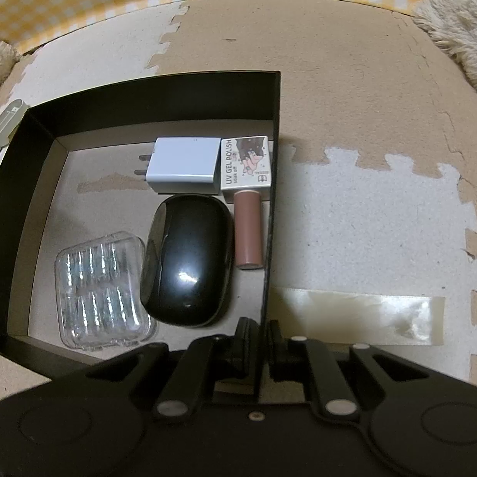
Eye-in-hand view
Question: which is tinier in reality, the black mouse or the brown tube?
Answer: The brown tube.

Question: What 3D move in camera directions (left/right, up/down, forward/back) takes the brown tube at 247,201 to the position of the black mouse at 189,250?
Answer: Left by 0.030 meters; down by 0.029 meters; back by 0.017 meters.

